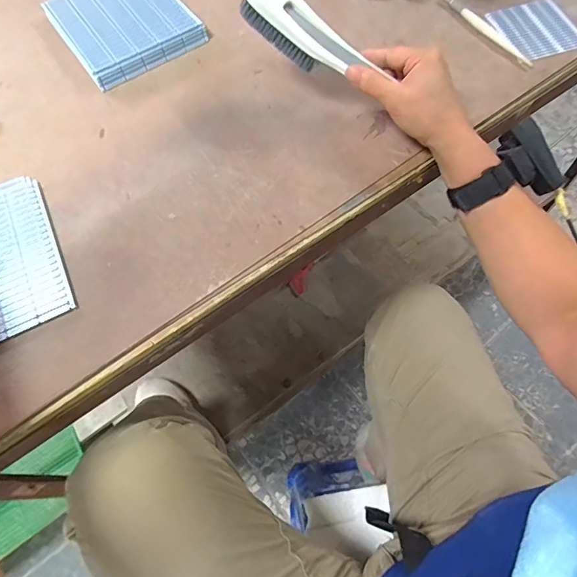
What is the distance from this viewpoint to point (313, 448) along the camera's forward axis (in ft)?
3.404

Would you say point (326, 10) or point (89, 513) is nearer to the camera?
point (89, 513)

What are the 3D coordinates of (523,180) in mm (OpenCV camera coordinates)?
(217, -100, 374)

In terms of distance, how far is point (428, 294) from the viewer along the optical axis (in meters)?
0.609

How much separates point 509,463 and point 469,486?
5.3 centimetres

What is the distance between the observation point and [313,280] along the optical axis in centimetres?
92.5

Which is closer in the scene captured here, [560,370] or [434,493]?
[560,370]

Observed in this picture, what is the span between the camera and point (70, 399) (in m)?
0.355

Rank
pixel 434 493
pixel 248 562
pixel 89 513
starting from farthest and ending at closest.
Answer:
pixel 434 493 → pixel 248 562 → pixel 89 513

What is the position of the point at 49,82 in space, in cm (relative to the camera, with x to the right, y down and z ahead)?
(-27.5, -24.0, 50.3)

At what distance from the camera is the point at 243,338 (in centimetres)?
91.5

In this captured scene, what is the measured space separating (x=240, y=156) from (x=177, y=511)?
1.080 ft

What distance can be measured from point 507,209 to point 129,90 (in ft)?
1.394

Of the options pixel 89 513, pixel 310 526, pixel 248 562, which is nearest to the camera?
pixel 89 513

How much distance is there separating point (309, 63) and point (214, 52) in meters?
0.160

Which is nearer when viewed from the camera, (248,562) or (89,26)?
(248,562)

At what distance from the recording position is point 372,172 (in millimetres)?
411

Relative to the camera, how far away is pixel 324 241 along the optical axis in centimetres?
41.4

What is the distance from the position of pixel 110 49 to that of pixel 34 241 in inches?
9.80

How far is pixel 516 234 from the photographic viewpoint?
377 mm

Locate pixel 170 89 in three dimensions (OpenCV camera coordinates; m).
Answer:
(-0.132, -0.224, 0.479)

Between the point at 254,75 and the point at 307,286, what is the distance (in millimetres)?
509

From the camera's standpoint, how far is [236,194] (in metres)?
0.413
